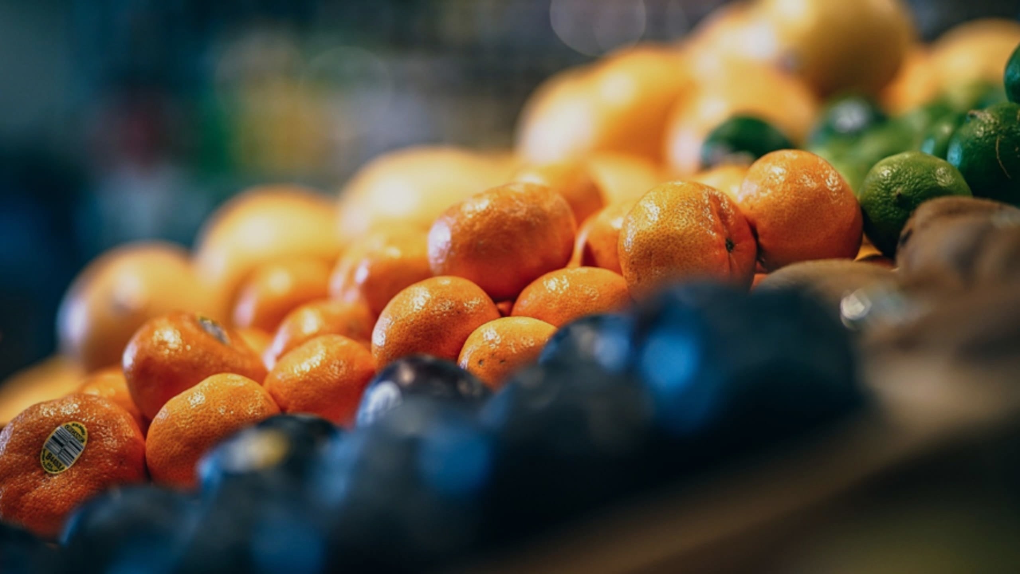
the blue-tinted dark fruit at pixel x=745, y=370 vs the brown kiwi fruit at pixel x=829, y=279 farther: brown kiwi fruit
the green lime at pixel x=904, y=193 distance to camera (m): 0.557
the blue-tinted dark fruit at pixel x=745, y=370 tip-to-tip length (m): 0.070
